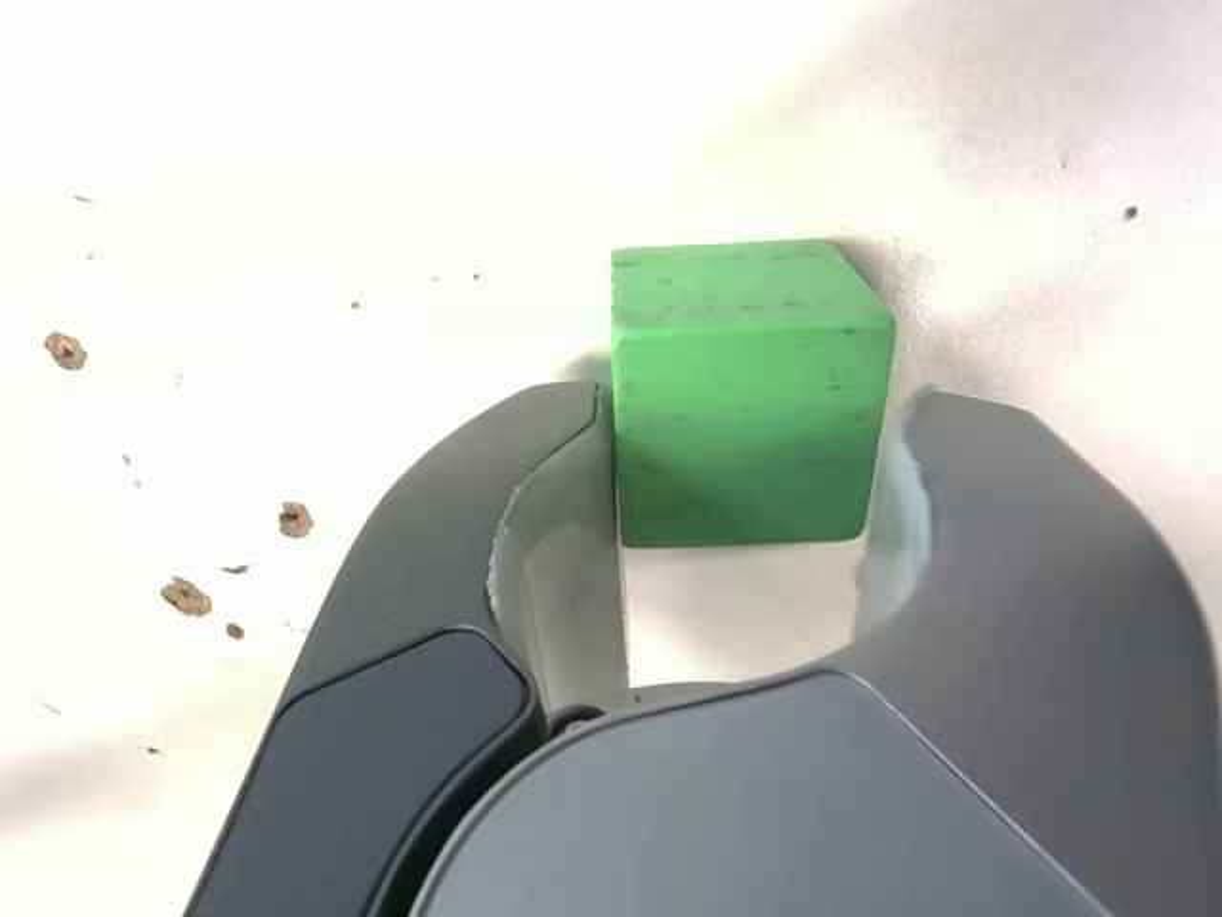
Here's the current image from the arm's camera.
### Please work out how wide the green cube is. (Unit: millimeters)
The real width of the green cube is roughly 38 millimetres.

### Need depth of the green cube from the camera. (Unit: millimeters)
The green cube appears at a camera distance of 102 millimetres.

